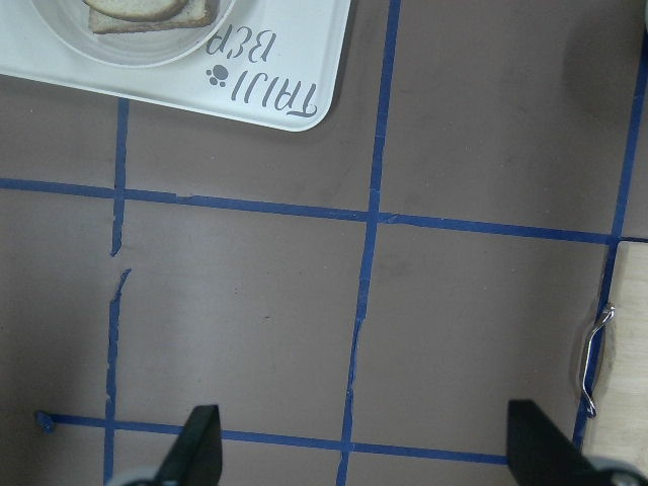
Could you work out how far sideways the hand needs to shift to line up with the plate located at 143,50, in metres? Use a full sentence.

The left-right offset of the plate located at 143,50 with respect to the end effector is 0.182 metres left.

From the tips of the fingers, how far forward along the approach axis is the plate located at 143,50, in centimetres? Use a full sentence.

In the gripper's forward direction, the gap from the tips to the plate located at 143,50 measures 29.9 centimetres.

